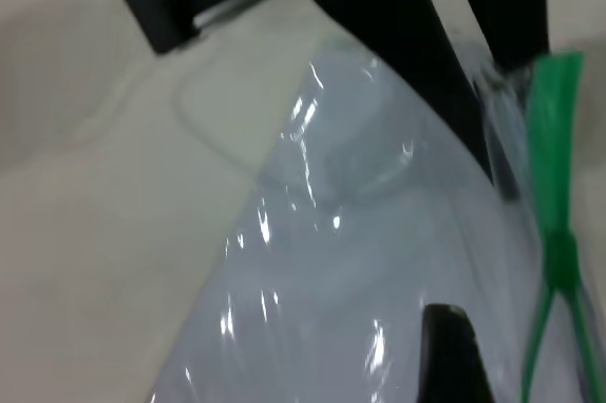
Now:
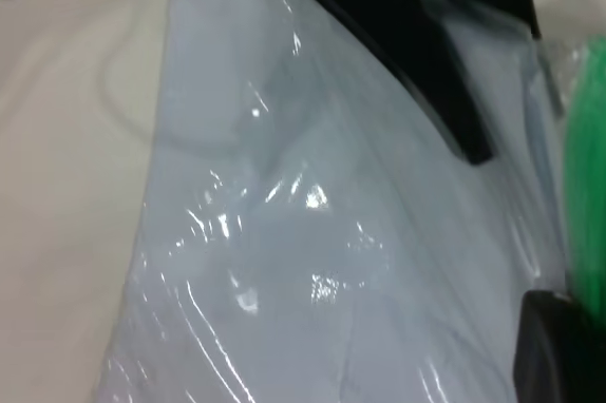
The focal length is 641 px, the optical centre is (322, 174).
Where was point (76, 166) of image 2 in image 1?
[177, 200]
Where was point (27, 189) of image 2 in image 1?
[132, 219]
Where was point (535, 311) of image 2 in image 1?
on the gripper
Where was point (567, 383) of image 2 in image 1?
on the gripper
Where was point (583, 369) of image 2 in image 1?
on the gripper
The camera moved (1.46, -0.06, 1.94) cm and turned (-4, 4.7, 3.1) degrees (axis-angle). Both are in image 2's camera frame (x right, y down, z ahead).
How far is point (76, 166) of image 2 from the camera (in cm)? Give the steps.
Match in image 1: (177, 200)
Lens distortion: small
Without the rotation = (177, 200) rotated by (4, -4.7, -3.1) degrees = (121, 165)
Disparity in x = 121 − 76 = 45 px
Pixels from centre = 121 − 322 = -201 px
Depth = (focal length × move right − pixels from centre × move ahead) ÷ disparity = (641 × 1.46 − (-201) × 1.94) ÷ 45 = (935.86 − (-389.94)) ÷ 45 = 1325.8 ÷ 45 = 29.5 cm
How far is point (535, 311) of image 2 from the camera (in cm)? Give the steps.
Match in image 1: it moves with the camera, so can't triangulate
Depth ≈ 12.4 cm
